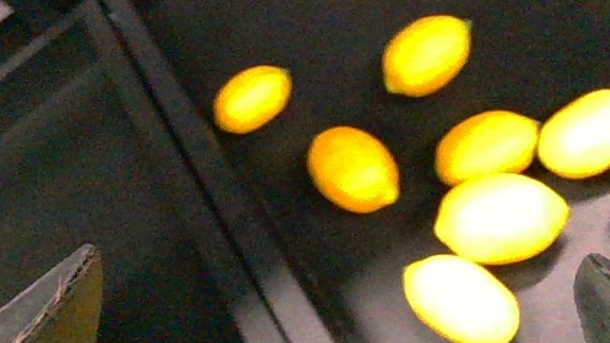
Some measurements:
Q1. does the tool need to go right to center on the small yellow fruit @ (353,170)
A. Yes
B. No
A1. A.

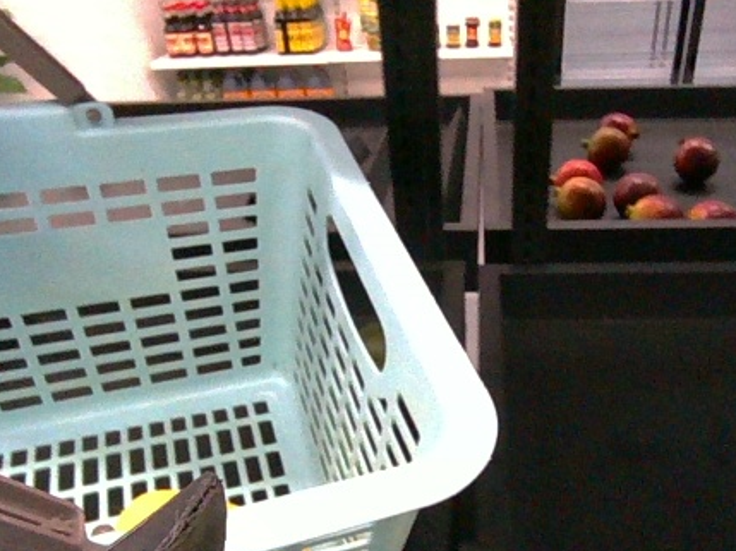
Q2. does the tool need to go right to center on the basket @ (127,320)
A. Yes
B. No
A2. B.

